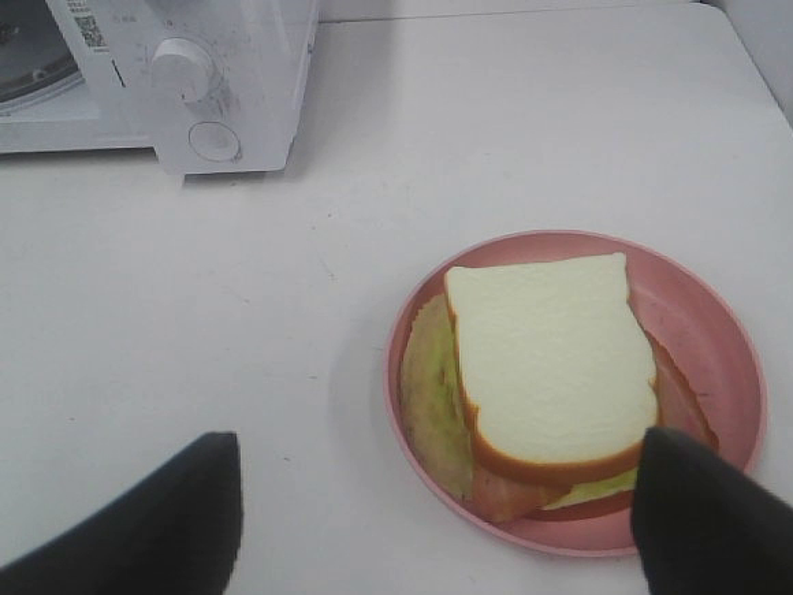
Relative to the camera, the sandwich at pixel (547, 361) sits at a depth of 35.8 cm.
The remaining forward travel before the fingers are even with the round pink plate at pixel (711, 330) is 27.3 cm.
